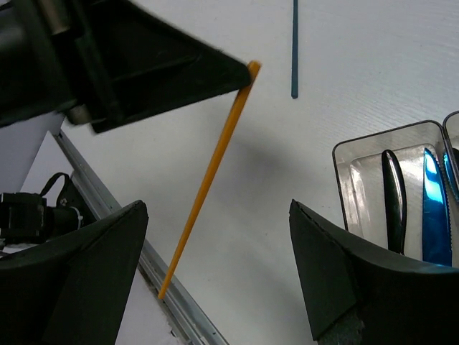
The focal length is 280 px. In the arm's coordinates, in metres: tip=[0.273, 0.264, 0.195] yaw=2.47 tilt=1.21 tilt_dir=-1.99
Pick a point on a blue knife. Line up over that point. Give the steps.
Blue knife: pixel (432, 208)
Where the gripper would land: (319, 228)
Error right in the picture ≈ 0.100 m
Error up in the picture ≈ 0.012 m
Picture right, in the arm's axes = (cos(yaw), sin(yaw)) = (cos(2.47), sin(2.47)) = (-0.783, 0.622)
Picture up, in the arm's axes = (-sin(yaw), cos(yaw)) = (-0.622, -0.783)
Move = error right · picture right + error up · picture up = 0.100 · (-0.783, 0.622) + 0.012 · (-0.622, -0.783) = (-0.086, 0.053) m
New position = tip + move = (0.273, 0.264) + (-0.086, 0.053) = (0.187, 0.317) m
Length of the move = √((-0.086)² + 0.053²) = 0.101 m
Already lined up (within 0.02 m)? 0.101 ≥ 0.02, so no
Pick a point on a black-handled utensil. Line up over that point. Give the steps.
Black-handled utensil: pixel (393, 201)
Where the gripper would land: (319, 228)
Error right in the picture ≈ 0.071 m
Error up in the picture ≈ 0.021 m
Picture right, in the arm's axes = (cos(yaw), sin(yaw)) = (cos(2.47), sin(2.47)) = (-0.783, 0.622)
Picture up, in the arm's axes = (-sin(yaw), cos(yaw)) = (-0.622, -0.783)
Move = error right · picture right + error up · picture up = 0.071 · (-0.783, 0.622) + 0.021 · (-0.622, -0.783) = (-0.069, 0.028) m
New position = tip + move = (0.273, 0.264) + (-0.069, 0.028) = (0.204, 0.292) m
Length of the move = √((-0.069)² + 0.028²) = 0.074 m
Already lined up (within 0.02 m)? 0.074 ≥ 0.02, so no
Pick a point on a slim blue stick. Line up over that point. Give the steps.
Slim blue stick: pixel (295, 50)
Where the gripper would land: (319, 228)
Error right in the picture ≈ -0.011 m
Error up in the picture ≈ 0.213 m
Picture right, in the arm's axes = (cos(yaw), sin(yaw)) = (cos(2.47), sin(2.47)) = (-0.783, 0.622)
Picture up, in the arm's axes = (-sin(yaw), cos(yaw)) = (-0.622, -0.783)
Move = error right · picture right + error up · picture up = -0.011 · (-0.783, 0.622) + 0.213 · (-0.622, -0.783) = (-0.124, -0.174) m
New position = tip + move = (0.273, 0.264) + (-0.124, -0.174) = (0.149, 0.090) m
Length of the move = √((-0.124)² + (-0.174)²) = 0.214 m
Already lined up (within 0.02 m)? 0.214 ≥ 0.02, so no
